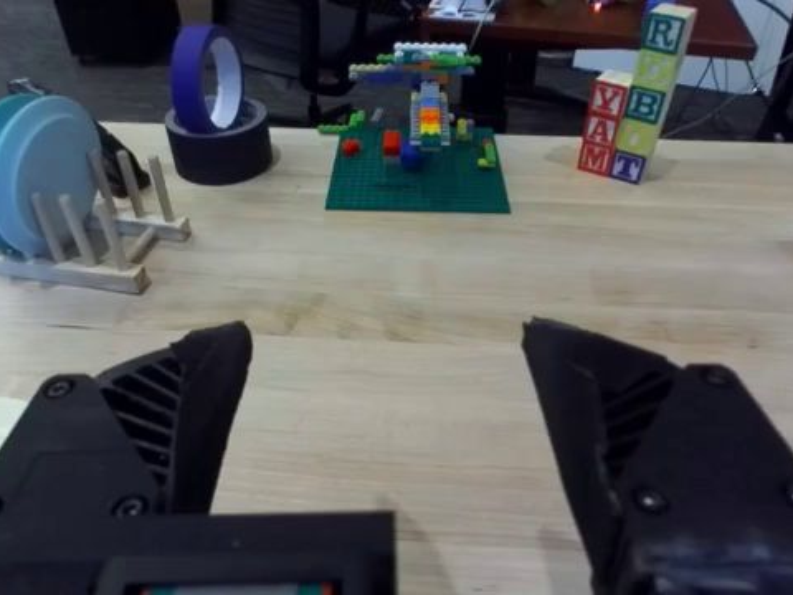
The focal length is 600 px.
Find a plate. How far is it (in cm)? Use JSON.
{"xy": [48, 139], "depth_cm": 41.3}
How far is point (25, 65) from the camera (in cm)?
319.6
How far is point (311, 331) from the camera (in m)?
0.409
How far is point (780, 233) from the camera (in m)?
0.498
